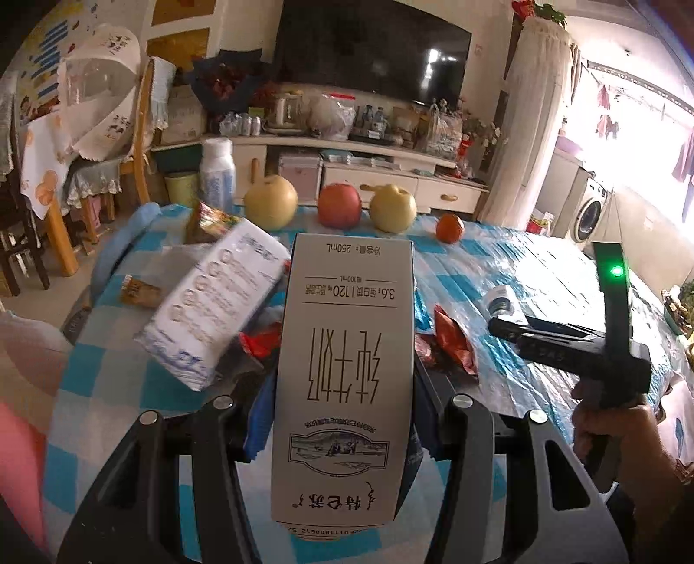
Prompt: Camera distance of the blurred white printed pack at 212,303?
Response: It's roughly 17.0 cm from the lens.

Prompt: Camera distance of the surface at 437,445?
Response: It's roughly 6.2 cm from the lens.

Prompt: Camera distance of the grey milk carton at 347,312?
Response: It's roughly 10.0 cm from the lens.

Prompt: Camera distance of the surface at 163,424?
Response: It's roughly 5.9 cm from the lens.

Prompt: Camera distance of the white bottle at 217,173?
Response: It's roughly 30.5 cm from the lens.

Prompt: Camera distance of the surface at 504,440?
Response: It's roughly 5.9 cm from the lens.

